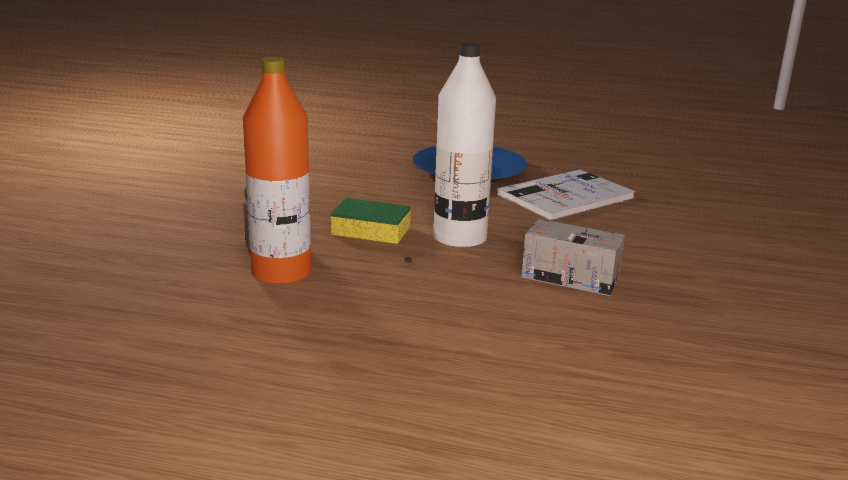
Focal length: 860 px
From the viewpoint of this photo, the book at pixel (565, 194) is 1.56 m away.
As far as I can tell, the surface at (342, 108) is 2.11 m from the camera.
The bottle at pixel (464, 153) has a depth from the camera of 1.31 m.
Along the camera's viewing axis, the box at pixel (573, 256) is 1.22 m out.
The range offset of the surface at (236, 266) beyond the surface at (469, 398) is 0.30 m.
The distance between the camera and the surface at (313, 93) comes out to 2.24 m.
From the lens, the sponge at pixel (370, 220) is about 1.36 m away.
